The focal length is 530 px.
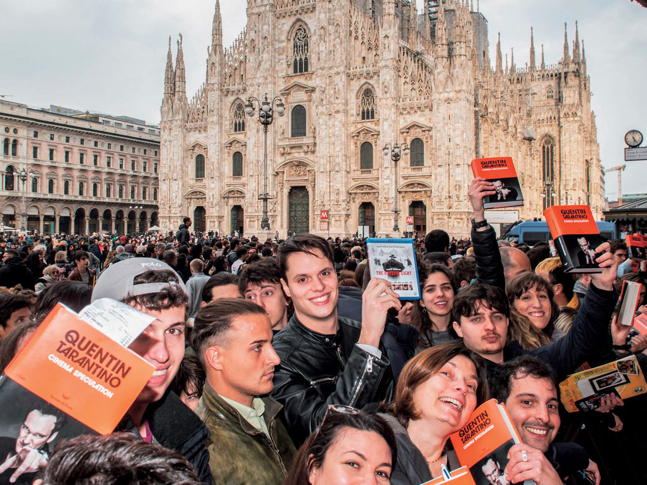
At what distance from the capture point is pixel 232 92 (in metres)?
35.2

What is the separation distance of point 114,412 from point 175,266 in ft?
24.6

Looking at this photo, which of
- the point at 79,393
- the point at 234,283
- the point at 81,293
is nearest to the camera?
the point at 79,393

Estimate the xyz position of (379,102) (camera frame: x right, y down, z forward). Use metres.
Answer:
(3.27, -8.26, 31.11)

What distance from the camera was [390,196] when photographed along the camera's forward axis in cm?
3076

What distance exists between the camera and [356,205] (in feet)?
107

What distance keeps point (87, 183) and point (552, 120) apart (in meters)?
47.3

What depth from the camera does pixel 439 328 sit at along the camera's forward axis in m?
3.94

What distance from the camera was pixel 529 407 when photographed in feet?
8.59

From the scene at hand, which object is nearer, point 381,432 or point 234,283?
point 381,432

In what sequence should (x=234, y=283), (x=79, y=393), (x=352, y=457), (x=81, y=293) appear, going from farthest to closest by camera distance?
(x=234, y=283)
(x=81, y=293)
(x=352, y=457)
(x=79, y=393)

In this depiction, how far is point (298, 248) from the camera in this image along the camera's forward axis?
2.94 meters

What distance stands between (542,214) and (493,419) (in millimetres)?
48471

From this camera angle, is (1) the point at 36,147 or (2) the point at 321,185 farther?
(1) the point at 36,147

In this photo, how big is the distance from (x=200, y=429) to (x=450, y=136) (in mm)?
28923

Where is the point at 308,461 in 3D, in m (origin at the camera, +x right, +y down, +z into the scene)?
(-0.05, 0.77, 1.85)

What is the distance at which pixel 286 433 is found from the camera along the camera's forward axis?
254 cm

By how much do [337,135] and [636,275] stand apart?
89.3 feet

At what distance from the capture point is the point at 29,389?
1.23 meters

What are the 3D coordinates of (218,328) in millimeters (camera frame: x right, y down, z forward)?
(-464, 379, 2326)

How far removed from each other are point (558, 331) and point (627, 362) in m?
0.67

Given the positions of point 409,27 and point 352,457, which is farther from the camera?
point 409,27

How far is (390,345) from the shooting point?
313 centimetres
